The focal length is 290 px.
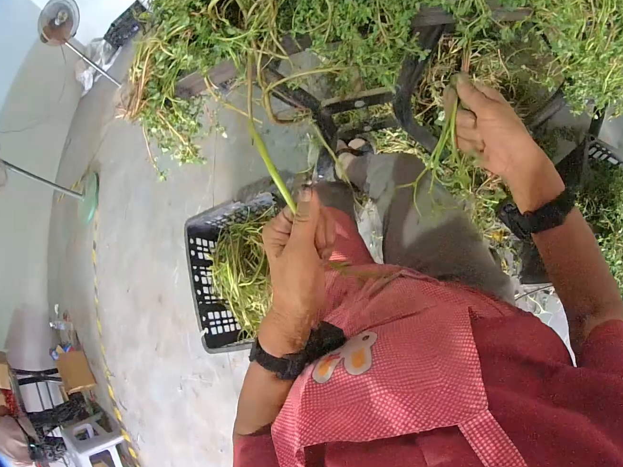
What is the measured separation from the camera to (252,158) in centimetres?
129.2

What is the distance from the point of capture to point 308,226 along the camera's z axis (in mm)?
241

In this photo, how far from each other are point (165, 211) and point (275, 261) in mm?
1402

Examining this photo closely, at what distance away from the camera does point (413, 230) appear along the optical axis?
0.46m

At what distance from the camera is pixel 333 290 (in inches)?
16.76

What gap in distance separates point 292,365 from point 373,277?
192mm

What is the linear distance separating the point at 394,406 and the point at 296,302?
11.7cm

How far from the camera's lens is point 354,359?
24.0 centimetres

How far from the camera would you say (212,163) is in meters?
1.32

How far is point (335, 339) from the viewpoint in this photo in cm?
31.7

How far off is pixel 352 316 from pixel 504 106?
0.31 m

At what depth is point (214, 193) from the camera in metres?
1.32

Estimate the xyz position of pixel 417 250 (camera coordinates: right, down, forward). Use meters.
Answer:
(0.170, 0.028, 0.451)

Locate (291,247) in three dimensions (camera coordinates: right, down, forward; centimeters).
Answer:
(-1.6, 1.1, 24.4)

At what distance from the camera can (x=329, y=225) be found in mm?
275

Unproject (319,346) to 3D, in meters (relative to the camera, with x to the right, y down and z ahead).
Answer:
(0.004, 0.123, 0.305)
